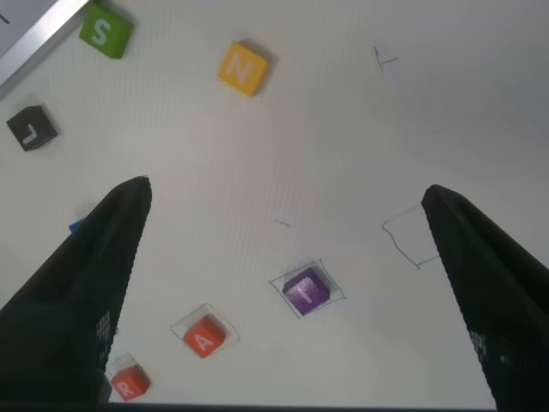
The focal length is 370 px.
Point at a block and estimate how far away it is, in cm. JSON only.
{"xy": [244, 66], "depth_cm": 26.7}
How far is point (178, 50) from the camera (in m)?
0.29
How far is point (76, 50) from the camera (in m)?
0.30
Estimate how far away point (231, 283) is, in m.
0.35
